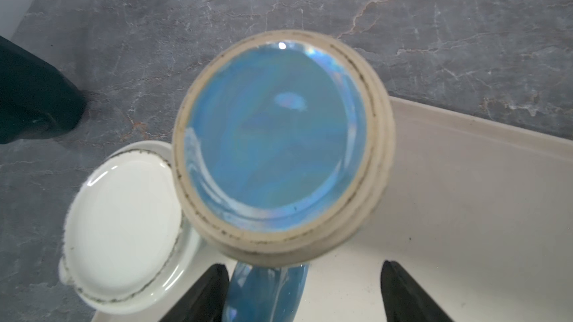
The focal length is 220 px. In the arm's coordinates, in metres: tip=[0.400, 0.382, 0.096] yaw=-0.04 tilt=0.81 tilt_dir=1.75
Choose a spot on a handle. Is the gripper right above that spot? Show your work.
Handle: at (265, 300)
Where the gripper would land: (324, 252)
Offset right in the picture ≈ -0.009 m
Offset up in the picture ≈ -0.004 m
Picture right, in the arm's axes = (cos(yaw), sin(yaw)) = (cos(-0.04), sin(-0.04)) = (0.999, -0.040)
Picture up, in the arm's axes = (-sin(yaw), cos(yaw)) = (0.040, 0.999)
Move = offset right · picture right + offset up · picture up = -0.009 · (0.999, -0.040) + (-0.004) · (0.040, 0.999) = (-0.009, -0.004) m
Target = tip + move = (0.400, 0.382) + (-0.009, -0.004) = (0.391, 0.378) m
Length of the move = √((-0.009)² + (-0.004)²) = 0.010 m
Lined up (within 0.02 m)? 0.010 < 0.02, so yes
